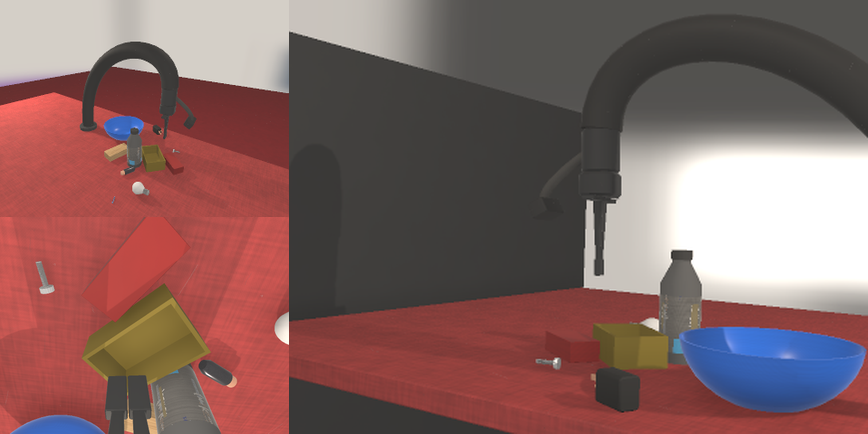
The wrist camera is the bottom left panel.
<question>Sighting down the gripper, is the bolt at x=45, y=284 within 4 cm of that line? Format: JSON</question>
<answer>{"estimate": false}</answer>
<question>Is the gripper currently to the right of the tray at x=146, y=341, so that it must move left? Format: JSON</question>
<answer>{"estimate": false}</answer>
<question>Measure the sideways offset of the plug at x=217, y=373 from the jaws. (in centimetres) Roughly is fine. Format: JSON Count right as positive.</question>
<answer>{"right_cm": 12}</answer>
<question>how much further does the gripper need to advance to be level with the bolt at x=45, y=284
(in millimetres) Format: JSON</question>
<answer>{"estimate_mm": 109}</answer>
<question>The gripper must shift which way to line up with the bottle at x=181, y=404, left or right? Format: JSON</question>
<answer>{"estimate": "right"}</answer>
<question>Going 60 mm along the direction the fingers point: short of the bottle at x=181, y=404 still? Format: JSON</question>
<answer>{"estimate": false}</answer>
